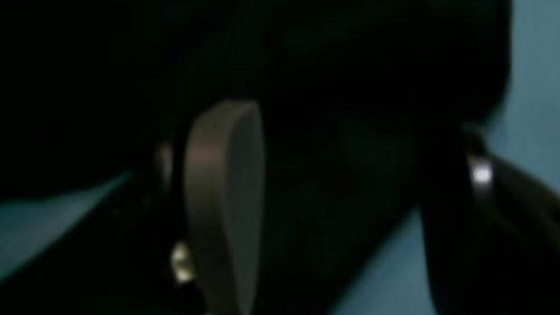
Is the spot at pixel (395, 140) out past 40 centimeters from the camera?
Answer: No.
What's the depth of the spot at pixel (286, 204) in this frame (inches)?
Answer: The camera is 8.8 inches from the spot at pixel (286, 204).
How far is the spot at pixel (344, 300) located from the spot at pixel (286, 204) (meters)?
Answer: It's about 0.049 meters.
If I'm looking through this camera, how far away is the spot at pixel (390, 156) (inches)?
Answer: Looks like 8.2 inches.
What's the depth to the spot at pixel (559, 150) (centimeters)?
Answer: Roughly 17.9 centimeters from the viewpoint.
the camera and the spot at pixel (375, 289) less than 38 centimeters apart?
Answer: Yes.
